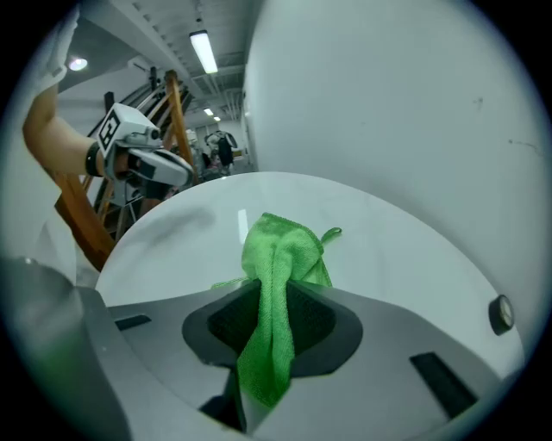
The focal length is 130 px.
How far back from the lens is the cloth at (x=278, y=257)? Answer in centimetres. A rough figure will do. Number only. 12
Identify whichever of point (x=254, y=97) and point (x=329, y=261) lies farther from the camera. point (x=254, y=97)
How far off is the table at (x=387, y=257) from whoever took this picture? Answer in centimetres. A rough figure will do. Number only. 13
So how far away from us is point (x=271, y=113) in this picture? Answer in centimetres. A rough figure will do. Number only. 91
Guess how far point (x=167, y=182) is from the lens. Answer in centimetres. A rough figure will do. Number only. 14
What is the depth value of point (x=327, y=112)? Answer in centimetres. A rough figure will do. Number only. 35
depth of point (x=360, y=119)
Answer in centimetres. A rough figure will do. Number only. 25
